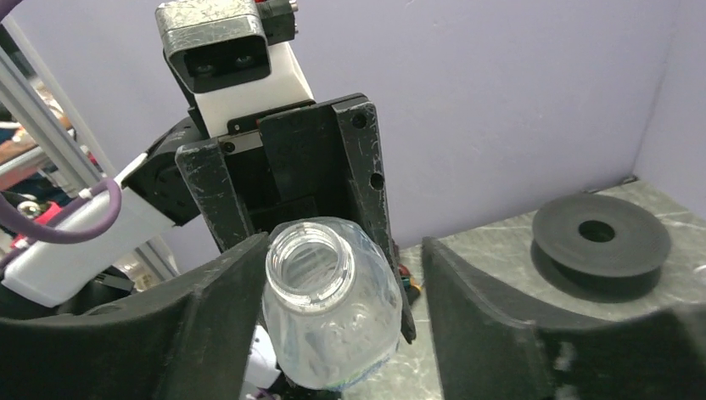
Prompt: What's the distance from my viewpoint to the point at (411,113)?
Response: I'd estimate 64.2 cm.

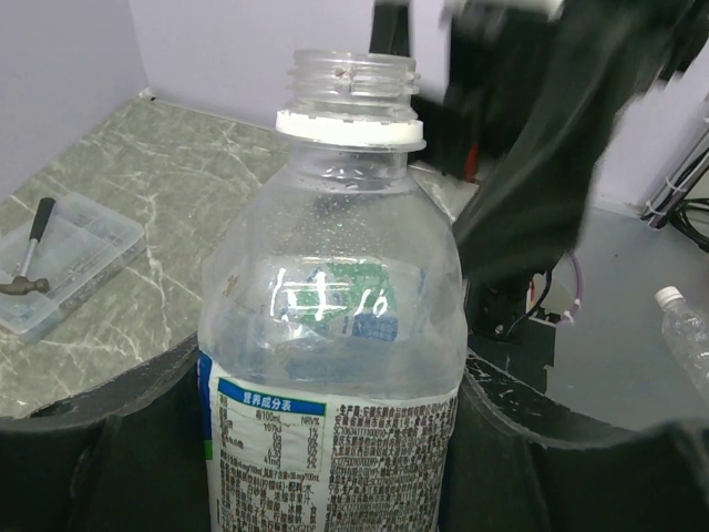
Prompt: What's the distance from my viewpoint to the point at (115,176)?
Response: I'd estimate 78.0 cm.

